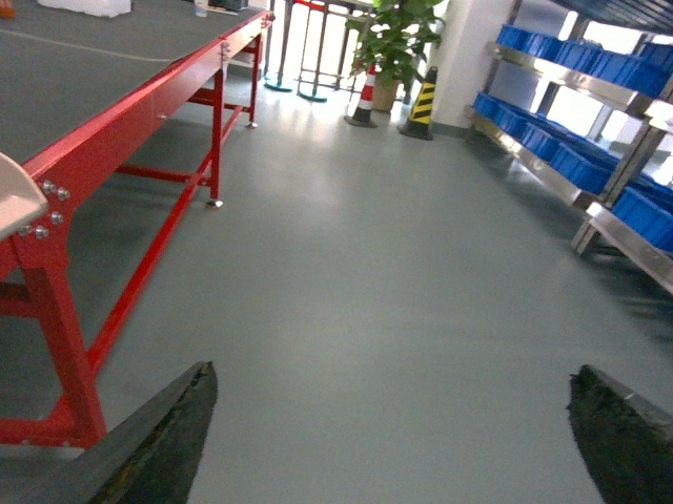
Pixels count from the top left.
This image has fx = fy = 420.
<question>Is point 110,132 farther from the camera than point 130,473, or is it the other way around?</question>
<answer>Point 110,132</answer>
<question>Point 582,406 is how far from the camera in m?</question>
<answer>Approximately 0.109 metres</answer>
<question>How far into the scene is point 186,432, counting from the camera in m?</question>
<answer>Approximately 0.086 metres</answer>
<question>Let me know the depth of point 197,416. [m]</question>
<answer>Approximately 0.090 metres</answer>
<question>Ranking point 636,250 and point 207,355 by distance from the camera, which comes out farther?</question>
<answer>Point 636,250</answer>
<question>Point 186,432 from point 636,250, distance in m?</question>
<answer>Approximately 2.479 metres</answer>
